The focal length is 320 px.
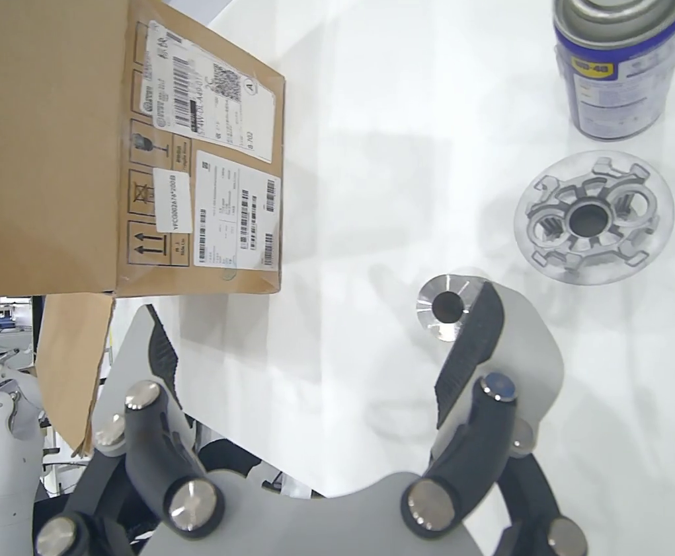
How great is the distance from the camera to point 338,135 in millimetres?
299

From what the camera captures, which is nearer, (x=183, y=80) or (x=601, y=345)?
(x=601, y=345)

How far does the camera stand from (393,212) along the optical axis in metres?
0.263

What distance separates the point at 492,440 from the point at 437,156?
0.214 meters

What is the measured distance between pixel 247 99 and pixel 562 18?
273 millimetres

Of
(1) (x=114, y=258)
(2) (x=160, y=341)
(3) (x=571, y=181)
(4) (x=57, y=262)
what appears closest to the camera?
(2) (x=160, y=341)

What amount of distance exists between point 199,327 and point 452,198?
39.2 cm

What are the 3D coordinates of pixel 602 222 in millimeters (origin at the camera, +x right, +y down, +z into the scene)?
(115, -23, 138)

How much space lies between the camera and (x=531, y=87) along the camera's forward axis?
7.77 inches

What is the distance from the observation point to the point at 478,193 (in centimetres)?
22.0

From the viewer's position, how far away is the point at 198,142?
0.267m

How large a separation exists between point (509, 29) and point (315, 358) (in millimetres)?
307

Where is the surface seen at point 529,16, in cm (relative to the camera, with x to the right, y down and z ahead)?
(12.4, -16.8, 19.6)

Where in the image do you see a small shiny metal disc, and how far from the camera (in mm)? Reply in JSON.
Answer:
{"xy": [443, 306], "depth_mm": 185}

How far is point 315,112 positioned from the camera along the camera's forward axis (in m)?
0.318

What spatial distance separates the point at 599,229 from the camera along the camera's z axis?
0.138 m

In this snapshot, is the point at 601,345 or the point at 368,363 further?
the point at 368,363

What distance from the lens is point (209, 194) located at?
0.275 metres
